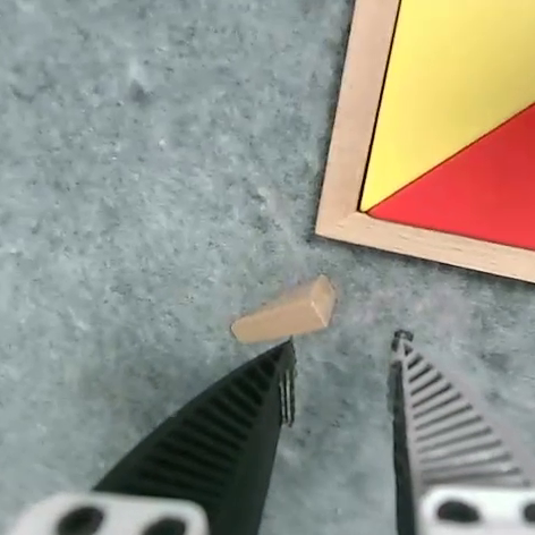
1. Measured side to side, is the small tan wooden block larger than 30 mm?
no
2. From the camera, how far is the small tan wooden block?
The camera is 153 mm from the small tan wooden block.
